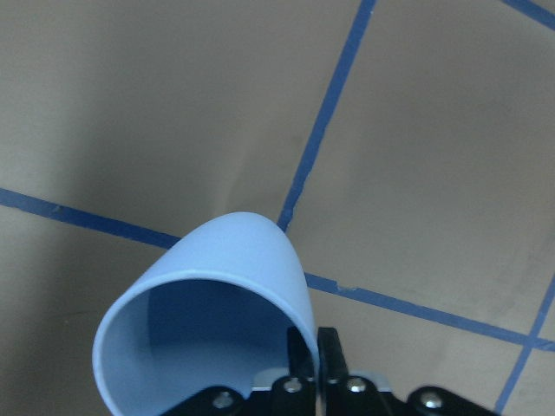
How far is the fingertip position from the cup? Use m. Just the number.
0.069
